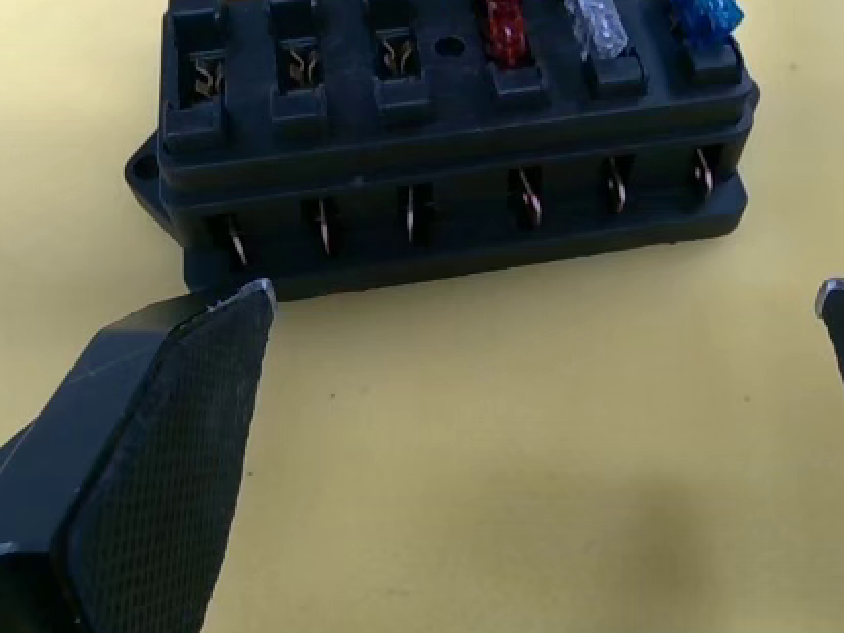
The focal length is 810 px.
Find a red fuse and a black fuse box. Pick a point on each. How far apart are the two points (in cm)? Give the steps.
Red fuse: pixel (507, 41), depth ≈ 12.4 cm
Black fuse box: pixel (344, 145), depth ≈ 11.9 cm
Gap across the image ≈ 3.0 cm
Depth gap = 12.4 - 11.9 = 0.5 cm
Distance = √(gap across the image² + depth gap²) = √(3.0² + 0.5²) = 3.0 cm
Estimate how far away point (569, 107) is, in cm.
12.2
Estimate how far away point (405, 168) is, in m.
0.124
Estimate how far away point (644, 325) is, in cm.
13.6
